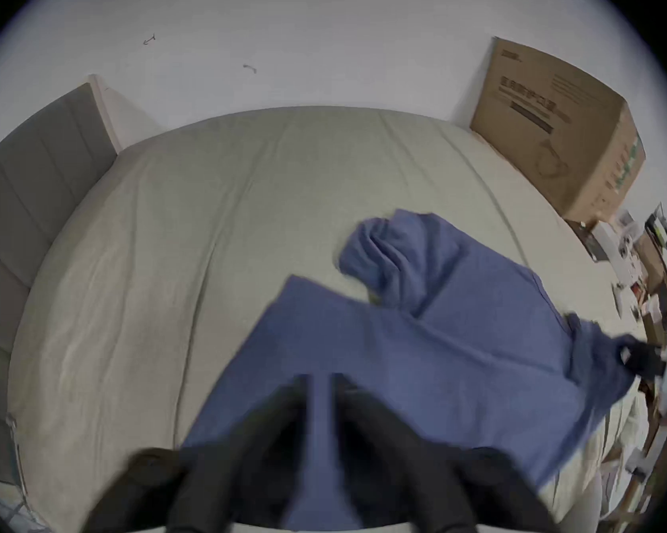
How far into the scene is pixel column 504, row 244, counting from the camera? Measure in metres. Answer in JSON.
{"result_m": 0.320}
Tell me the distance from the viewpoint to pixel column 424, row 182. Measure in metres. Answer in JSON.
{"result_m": 0.397}
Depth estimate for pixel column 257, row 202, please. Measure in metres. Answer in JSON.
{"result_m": 0.323}
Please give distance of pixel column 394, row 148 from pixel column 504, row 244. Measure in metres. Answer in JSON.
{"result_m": 0.320}
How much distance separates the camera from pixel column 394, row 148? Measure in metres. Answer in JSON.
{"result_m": 0.477}
